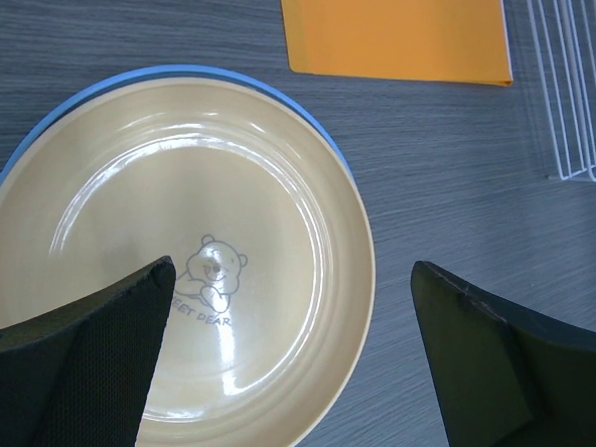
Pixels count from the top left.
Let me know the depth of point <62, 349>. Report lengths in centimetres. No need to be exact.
Approximately 8 centimeters.
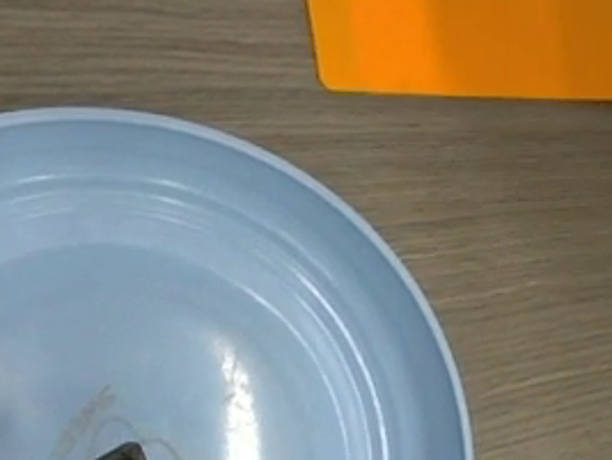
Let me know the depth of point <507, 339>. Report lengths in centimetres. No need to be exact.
Approximately 32 centimeters.
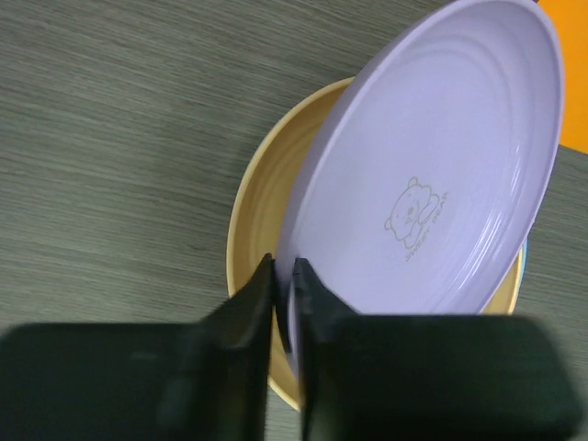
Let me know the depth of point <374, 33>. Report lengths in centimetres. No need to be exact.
Approximately 26 centimeters.
